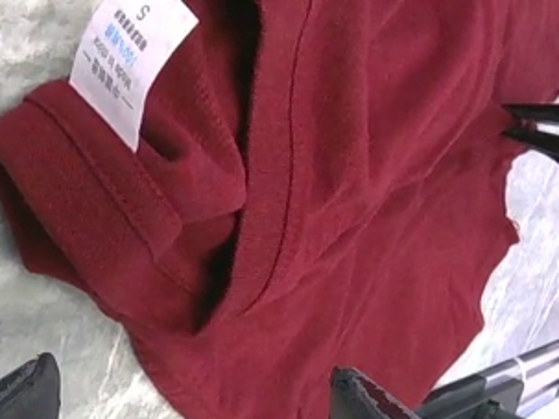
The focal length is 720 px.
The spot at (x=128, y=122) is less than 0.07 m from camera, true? No
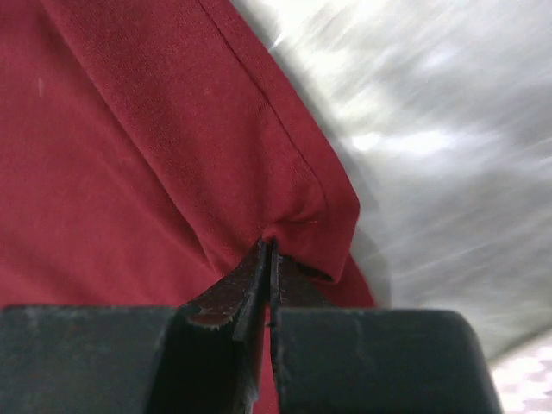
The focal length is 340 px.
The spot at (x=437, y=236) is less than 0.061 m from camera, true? No
